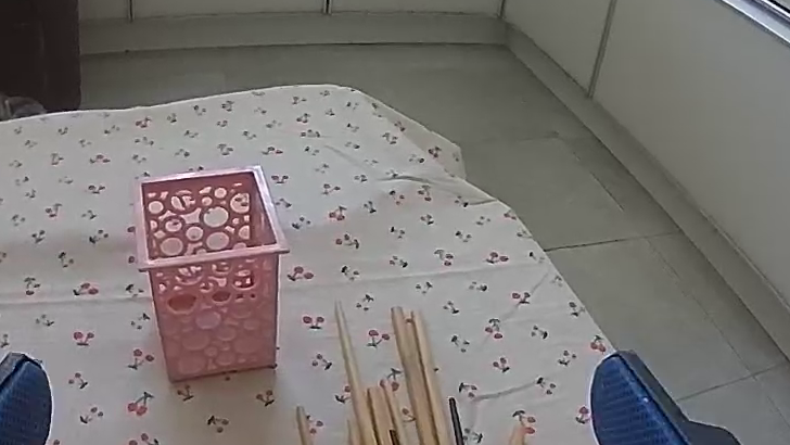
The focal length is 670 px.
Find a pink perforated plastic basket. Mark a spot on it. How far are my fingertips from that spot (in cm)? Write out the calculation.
Where the fingertips would meet: at (323, 350), depth ~ 13.1 cm
Pink perforated plastic basket: at (189, 263), depth ~ 33.0 cm
Ahead = object depth - fingertip depth = 33.0 - 13.1 = 19.9 cm
Right of the fingertips ~ -6.7 cm
Down from the fingertips ~ 0.9 cm
Distance = sqrt(ahead**2 + right**2 + down**2) = sqrt(19.9**2 + (-6.7)**2 + 0.9**2) = 21.0 cm
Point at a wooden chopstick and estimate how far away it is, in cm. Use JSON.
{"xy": [357, 440], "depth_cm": 36.0}
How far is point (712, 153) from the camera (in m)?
0.85
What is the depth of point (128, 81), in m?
1.26
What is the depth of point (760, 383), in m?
0.71
